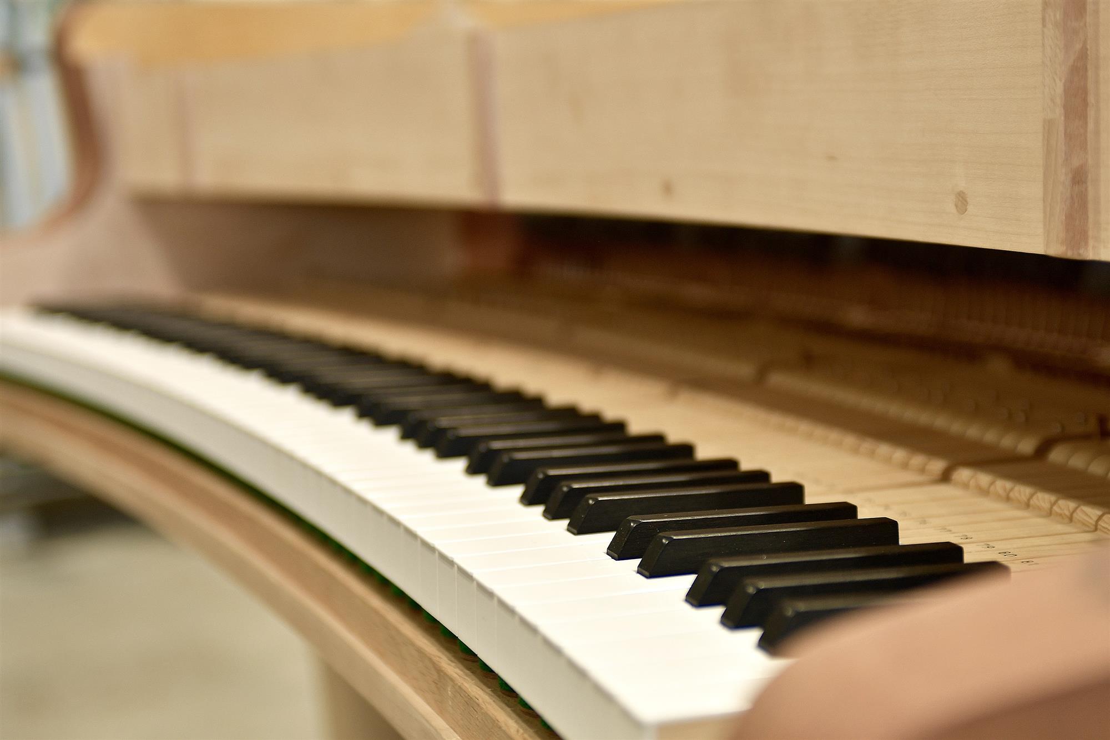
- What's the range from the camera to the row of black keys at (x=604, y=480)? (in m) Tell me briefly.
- Approximately 0.898 meters.
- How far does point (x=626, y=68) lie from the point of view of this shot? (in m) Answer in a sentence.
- That's 1.123 meters.
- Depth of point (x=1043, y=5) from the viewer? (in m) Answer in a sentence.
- I'd say 0.789 meters.
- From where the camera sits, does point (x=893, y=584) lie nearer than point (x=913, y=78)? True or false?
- True.
